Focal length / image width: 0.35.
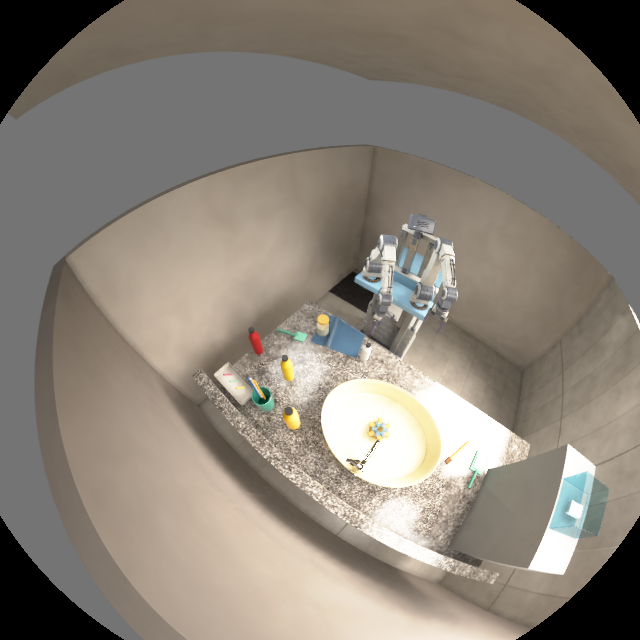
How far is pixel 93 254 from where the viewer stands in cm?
68.2

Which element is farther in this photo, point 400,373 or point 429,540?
point 400,373

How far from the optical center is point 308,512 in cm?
141.4

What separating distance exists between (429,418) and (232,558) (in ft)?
3.73

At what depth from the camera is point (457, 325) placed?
272.9 cm

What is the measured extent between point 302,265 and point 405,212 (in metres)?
1.37

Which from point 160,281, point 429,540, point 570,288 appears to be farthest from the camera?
point 570,288

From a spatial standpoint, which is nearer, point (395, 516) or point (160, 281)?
point (395, 516)

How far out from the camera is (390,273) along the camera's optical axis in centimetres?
107.0

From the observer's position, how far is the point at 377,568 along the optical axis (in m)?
0.82

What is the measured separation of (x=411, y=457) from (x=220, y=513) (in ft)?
3.25

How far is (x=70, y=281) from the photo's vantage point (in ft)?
1.79

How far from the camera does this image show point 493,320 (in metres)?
2.27

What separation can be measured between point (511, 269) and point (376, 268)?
1.77m

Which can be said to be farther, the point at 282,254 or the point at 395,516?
the point at 282,254

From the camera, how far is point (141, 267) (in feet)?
3.17

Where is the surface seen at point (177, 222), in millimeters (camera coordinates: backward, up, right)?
(-1019, 551, -806)

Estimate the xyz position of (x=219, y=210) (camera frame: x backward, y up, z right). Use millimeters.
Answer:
(-1202, 683, -627)

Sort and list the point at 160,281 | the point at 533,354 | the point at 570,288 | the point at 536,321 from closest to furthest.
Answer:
the point at 160,281
the point at 570,288
the point at 536,321
the point at 533,354

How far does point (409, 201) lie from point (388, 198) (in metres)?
0.27

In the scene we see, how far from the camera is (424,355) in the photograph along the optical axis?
2.44 m

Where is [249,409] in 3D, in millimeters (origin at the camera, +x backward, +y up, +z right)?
(-1202, -521, -410)

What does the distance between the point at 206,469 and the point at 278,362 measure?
31.27 inches
